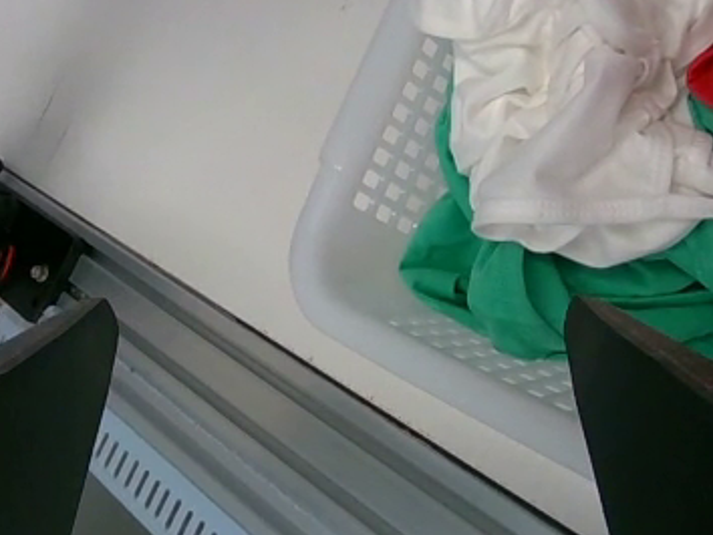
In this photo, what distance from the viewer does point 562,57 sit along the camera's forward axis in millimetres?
275

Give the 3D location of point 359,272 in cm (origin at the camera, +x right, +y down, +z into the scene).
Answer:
(0.1, 0.2, 32.6)

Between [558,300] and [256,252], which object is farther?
[256,252]

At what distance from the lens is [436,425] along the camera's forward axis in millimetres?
383

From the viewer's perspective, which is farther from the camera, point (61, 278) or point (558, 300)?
point (61, 278)

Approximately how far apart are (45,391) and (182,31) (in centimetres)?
49.9

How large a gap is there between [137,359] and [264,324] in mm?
100

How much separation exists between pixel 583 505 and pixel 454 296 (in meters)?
0.105

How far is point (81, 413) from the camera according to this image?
0.437 feet

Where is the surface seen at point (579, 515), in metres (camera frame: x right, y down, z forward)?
(0.094, 0.105, 0.338)

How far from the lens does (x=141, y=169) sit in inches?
21.76

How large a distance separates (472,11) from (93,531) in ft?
1.251

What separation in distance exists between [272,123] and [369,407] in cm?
19.4

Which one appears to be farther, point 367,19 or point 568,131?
point 367,19

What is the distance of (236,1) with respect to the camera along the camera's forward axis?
546 millimetres

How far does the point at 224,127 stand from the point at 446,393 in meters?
0.306

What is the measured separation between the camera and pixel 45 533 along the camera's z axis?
0.119 metres

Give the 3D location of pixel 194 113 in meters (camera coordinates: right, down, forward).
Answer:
(-0.112, -0.107, 0.538)

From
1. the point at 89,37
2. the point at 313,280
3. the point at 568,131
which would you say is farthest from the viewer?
the point at 89,37

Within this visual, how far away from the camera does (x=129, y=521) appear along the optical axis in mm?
470

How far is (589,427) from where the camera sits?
0.141 metres

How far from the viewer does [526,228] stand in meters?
0.272

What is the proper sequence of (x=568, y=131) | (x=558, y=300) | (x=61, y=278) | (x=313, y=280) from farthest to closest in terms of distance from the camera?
1. (x=61, y=278)
2. (x=313, y=280)
3. (x=558, y=300)
4. (x=568, y=131)
